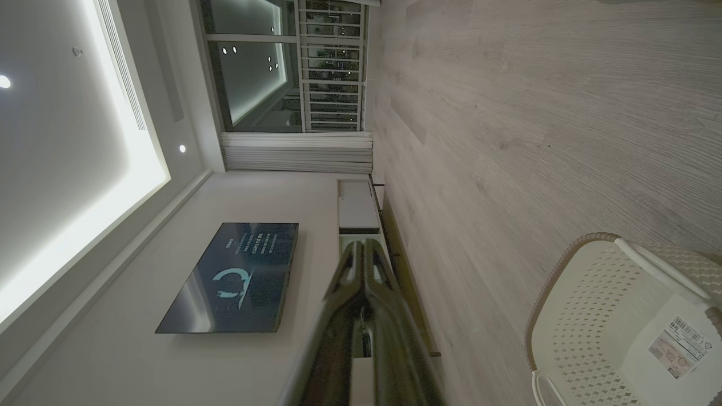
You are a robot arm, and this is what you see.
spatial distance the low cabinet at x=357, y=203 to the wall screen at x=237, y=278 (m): 1.16
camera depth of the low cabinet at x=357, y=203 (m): 2.62
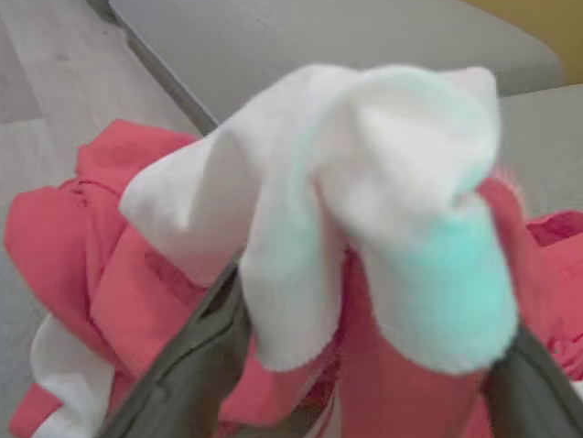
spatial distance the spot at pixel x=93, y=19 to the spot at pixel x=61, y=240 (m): 1.70
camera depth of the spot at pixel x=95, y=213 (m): 0.18
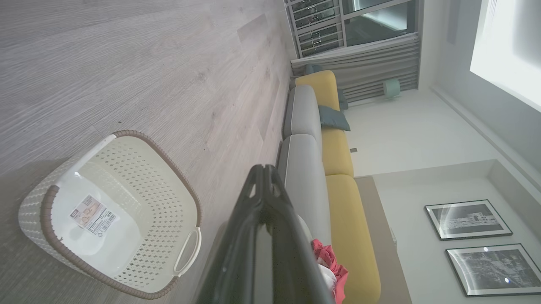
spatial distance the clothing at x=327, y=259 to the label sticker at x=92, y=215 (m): 0.71
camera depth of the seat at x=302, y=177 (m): 1.55
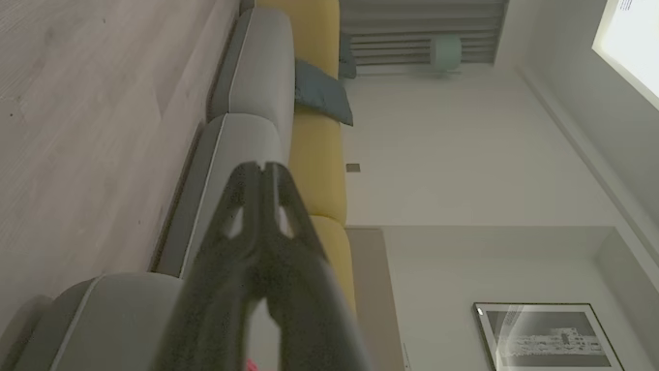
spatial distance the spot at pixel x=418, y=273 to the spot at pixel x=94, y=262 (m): 2.58
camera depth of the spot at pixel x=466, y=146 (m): 3.81
